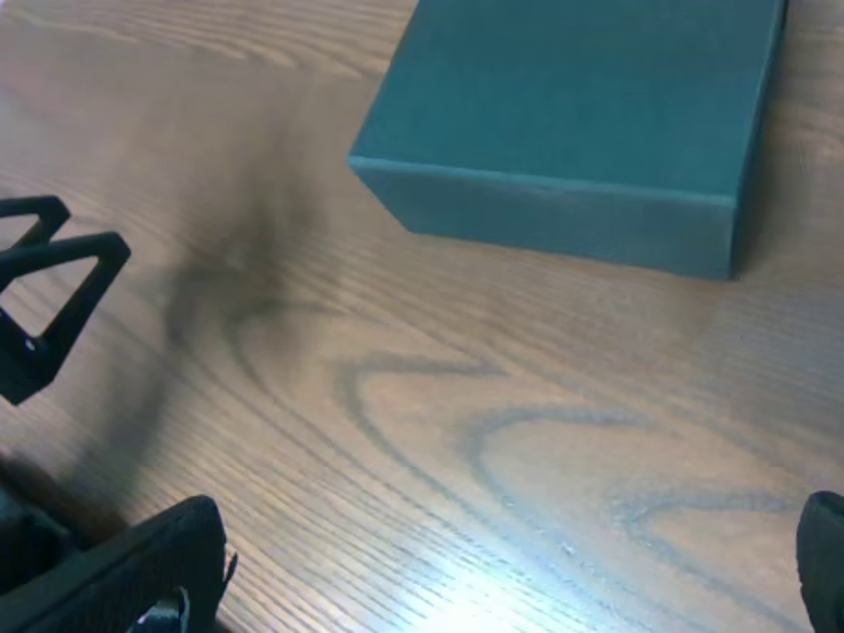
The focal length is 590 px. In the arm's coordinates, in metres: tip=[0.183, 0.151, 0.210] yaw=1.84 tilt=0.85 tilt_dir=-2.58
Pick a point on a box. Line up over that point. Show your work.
Box: pixel (556, 137)
Where the gripper would land: (645, 555)
Error right in the image ≈ -0.017 m
Error up in the image ≈ 0.186 m
Image right, in the arm's axes = (cos(yaw), sin(yaw)) = (cos(1.84), sin(1.84)) = (-0.266, 0.964)
Image up, in the arm's axes = (-sin(yaw), cos(yaw)) = (-0.964, -0.266)
Move = error right * image right + error up * image up = -0.017 * (-0.266, 0.964) + 0.186 * (-0.964, -0.266) = (-0.175, -0.066) m
New position = tip + move = (0.183, 0.151) + (-0.175, -0.066) = (0.008, 0.085) m
Length of the move = sqrt((-0.175)^2 + (-0.066)^2) = 0.187 m
Lined up already (within 0.02 m)? 0.187 >= 0.02, so no
